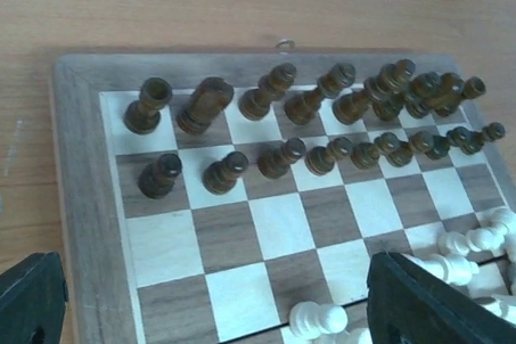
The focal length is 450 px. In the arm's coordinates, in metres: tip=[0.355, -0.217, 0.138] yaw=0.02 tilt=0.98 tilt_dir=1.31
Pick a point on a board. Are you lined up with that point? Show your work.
Board: pixel (180, 275)
Spot straight below the gripper: (120, 314)
Gap right in the picture ≈ 0.024 m
Gap up in the picture ≈ 0.018 m
Picture right, in the arm's axes = (cos(yaw), sin(yaw)) = (cos(0.02), sin(0.02)) = (1.000, 0.020)
Picture up, in the arm's axes = (-sin(yaw), cos(yaw)) = (-0.020, 1.000)
Move = gap right * picture right + gap up * picture up = 0.024 * (1.000, 0.020) + 0.018 * (-0.020, 1.000) = (0.024, 0.018) m
Target = tip + move = (0.355, -0.217) + (0.024, 0.018) = (0.379, -0.199) m
Length of the move = sqrt(0.024^2 + 0.018^2) = 0.030 m
Lined up (within 0.02 m)? 0.030 >= 0.02, so no
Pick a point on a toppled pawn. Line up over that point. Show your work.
Toppled pawn: pixel (157, 178)
Spot straight below the gripper: (120, 314)
Gap right in the picture ≈ 0.006 m
Gap up in the picture ≈ 0.052 m
Picture right, in the arm's axes = (cos(yaw), sin(yaw)) = (cos(0.02), sin(0.02)) = (1.000, 0.020)
Picture up, in the arm's axes = (-sin(yaw), cos(yaw)) = (-0.020, 1.000)
Move = gap right * picture right + gap up * picture up = 0.006 * (1.000, 0.020) + 0.052 * (-0.020, 1.000) = (0.005, 0.052) m
Target = tip + move = (0.355, -0.217) + (0.005, 0.052) = (0.360, -0.165) m
Length of the move = sqrt(0.005^2 + 0.052^2) = 0.052 m
Already lined up (within 0.02 m)? 0.052 >= 0.02, so no
